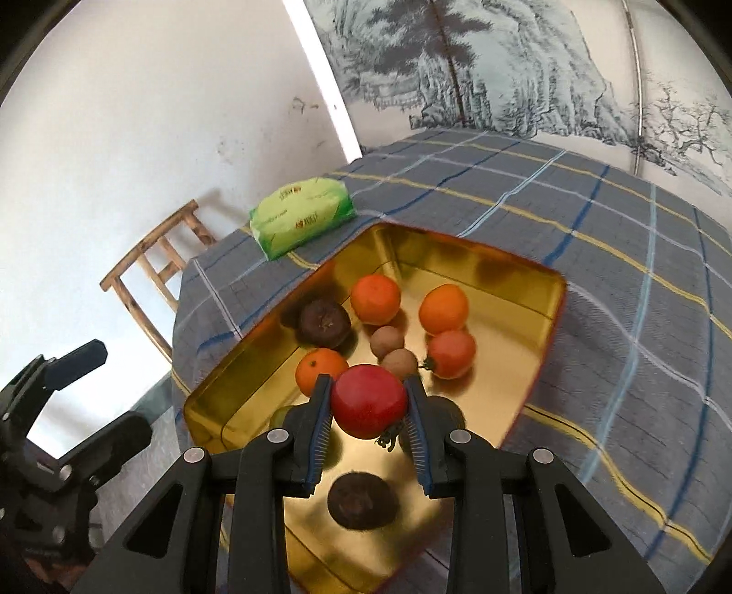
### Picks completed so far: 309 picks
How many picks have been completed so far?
So far, 309 picks have been completed.

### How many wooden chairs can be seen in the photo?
One wooden chair can be seen.

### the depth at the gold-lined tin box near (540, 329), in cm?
about 18.7 cm

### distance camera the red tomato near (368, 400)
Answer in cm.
about 10.2 cm

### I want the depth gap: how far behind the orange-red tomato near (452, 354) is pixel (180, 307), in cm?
about 18.3 cm

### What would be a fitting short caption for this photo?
Robot gripper lifting a red fruit

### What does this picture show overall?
A black gripper holds a round red fruit above a gold-lined box of assorted fruit on a table with a grey plaid cloth.

